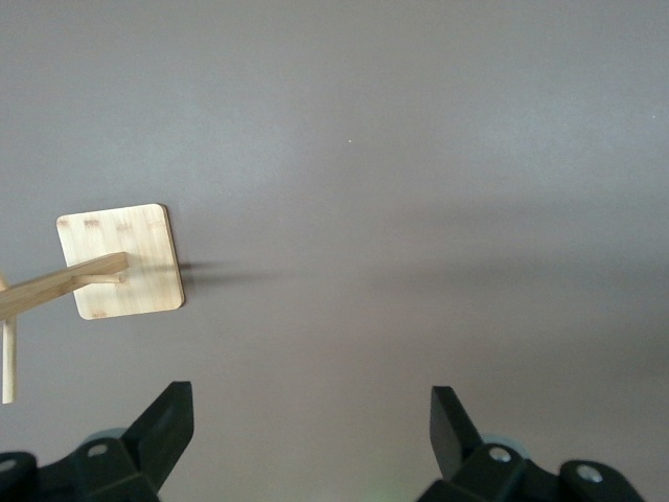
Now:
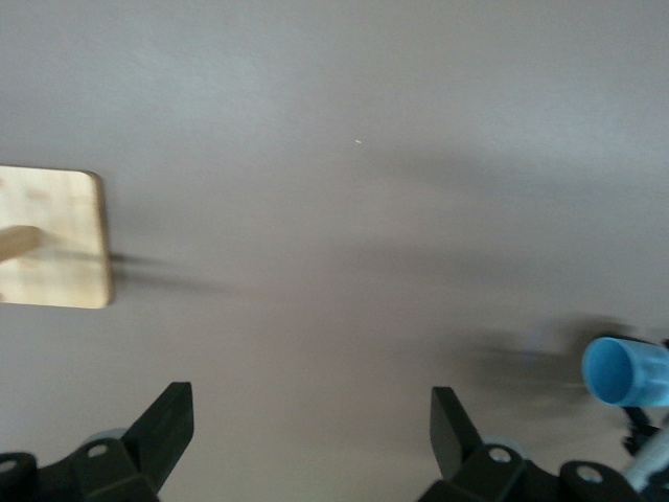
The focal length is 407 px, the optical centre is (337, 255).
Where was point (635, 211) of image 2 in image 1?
[573, 151]
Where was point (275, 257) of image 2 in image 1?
[304, 242]
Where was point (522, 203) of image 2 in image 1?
[483, 162]
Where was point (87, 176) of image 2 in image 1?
[158, 206]
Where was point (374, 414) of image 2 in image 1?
[408, 362]
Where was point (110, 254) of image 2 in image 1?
[179, 264]
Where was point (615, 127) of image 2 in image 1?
[537, 92]
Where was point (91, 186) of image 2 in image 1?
[162, 213]
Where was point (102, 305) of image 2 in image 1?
[179, 306]
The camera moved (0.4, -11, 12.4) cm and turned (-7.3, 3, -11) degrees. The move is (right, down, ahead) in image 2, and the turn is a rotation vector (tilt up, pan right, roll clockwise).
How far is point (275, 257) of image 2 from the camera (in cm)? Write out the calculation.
Match in image 1: (304, 242)
Lens distortion: small
Without the rotation = (304, 242) rotated by (7.3, -3, 11) degrees = (290, 181)
Parallax in y = 181 - 257 = -76 px
Pixels from centre = 181 - 255 = -74 px
Depth = (focal length × move down - pixels from centre × move ahead) / parallax = (407 × (-11) - (-74) × 12.4) / (-76) = (-4477 - (-917.6)) / (-76) = -3559.4 / (-76) = 46.8 cm
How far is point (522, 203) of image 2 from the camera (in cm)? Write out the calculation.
Match in image 1: (483, 162)
Lens distortion: small
Without the rotation = (483, 162) rotated by (7.3, -3, 11) degrees = (484, 137)
Parallax in y = 137 - 203 = -66 px
Pixels from centre = 137 - 255 = -118 px
Depth = (focal length × move down - pixels from centre × move ahead) / parallax = (407 × (-11) - (-118) × 12.4) / (-66) = (-4477 - (-1463.2)) / (-66) = -3013.8 / (-66) = 45.7 cm
